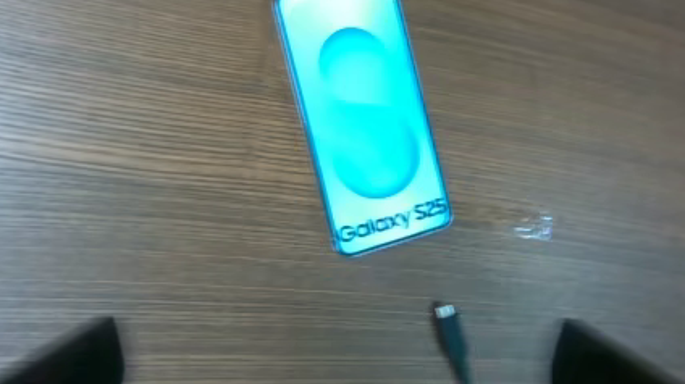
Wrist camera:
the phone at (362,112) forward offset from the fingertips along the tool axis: 198 millimetres
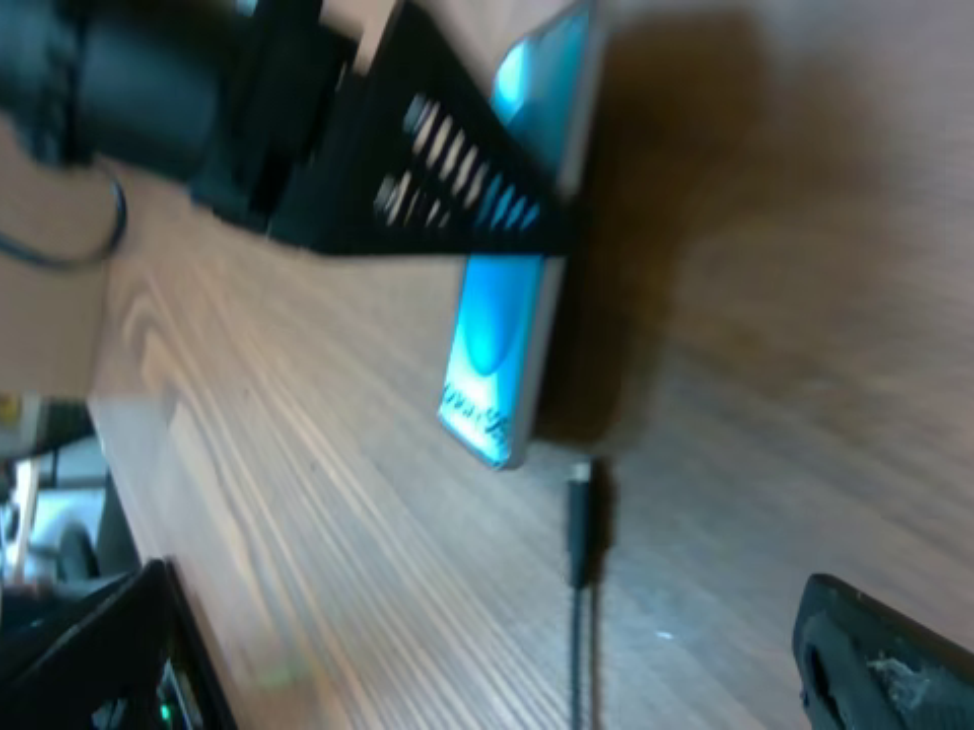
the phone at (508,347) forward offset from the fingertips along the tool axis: 116 millimetres
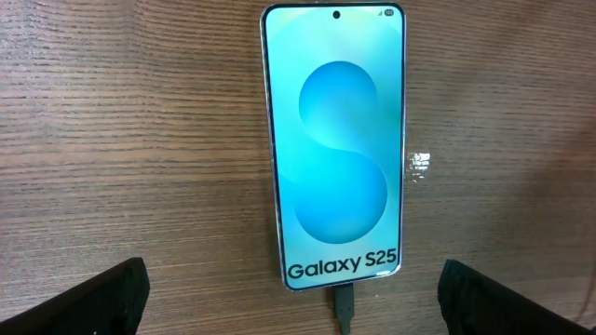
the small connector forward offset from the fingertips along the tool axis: 56 millimetres
